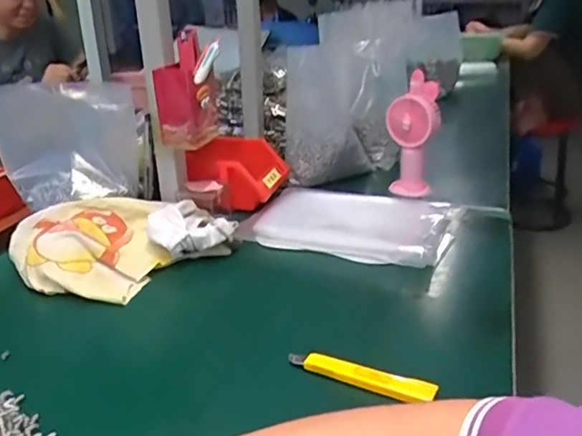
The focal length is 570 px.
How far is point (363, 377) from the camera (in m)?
0.47
